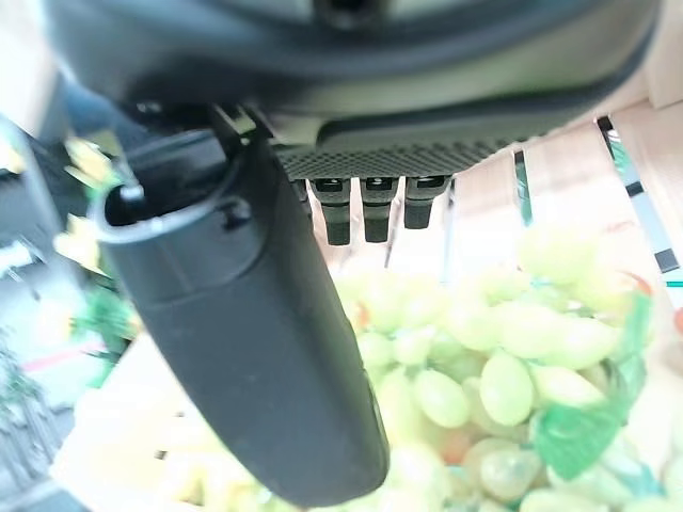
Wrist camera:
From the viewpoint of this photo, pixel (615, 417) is 12.4cm away.
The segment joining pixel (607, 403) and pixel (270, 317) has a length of 14.3cm.
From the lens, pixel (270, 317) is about 6.2cm away.
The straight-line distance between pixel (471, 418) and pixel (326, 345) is 9.9cm.
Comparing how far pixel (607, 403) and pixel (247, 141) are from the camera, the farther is pixel (607, 403).
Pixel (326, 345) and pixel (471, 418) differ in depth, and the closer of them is pixel (326, 345).
